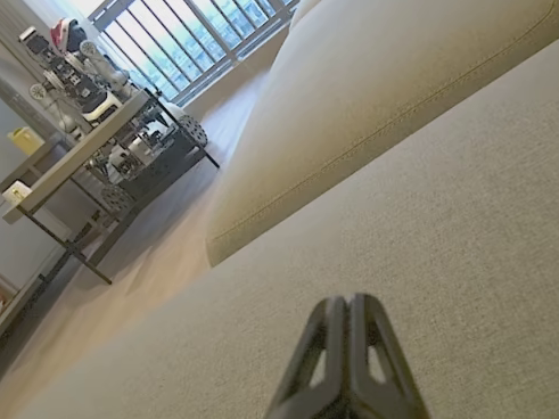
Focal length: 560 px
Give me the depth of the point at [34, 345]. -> About 247.7 centimeters from the camera.
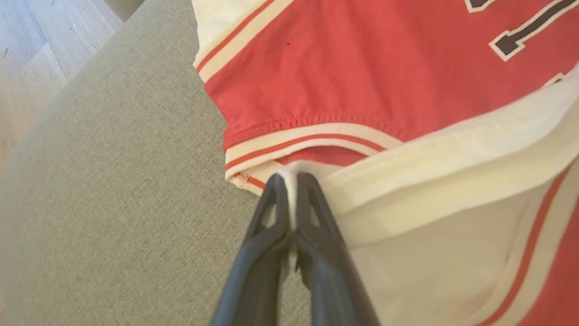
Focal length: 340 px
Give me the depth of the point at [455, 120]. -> About 16.0 centimeters from the camera.
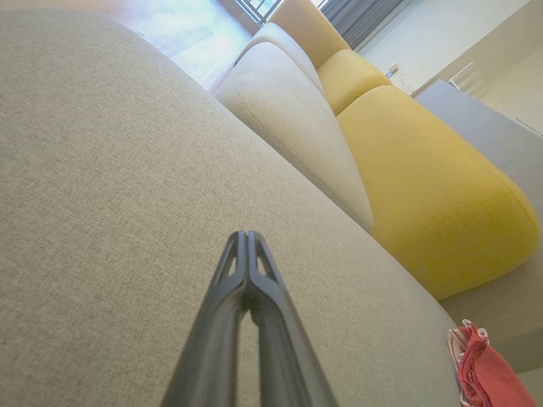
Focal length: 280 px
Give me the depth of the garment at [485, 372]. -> About 44.6 centimeters from the camera.
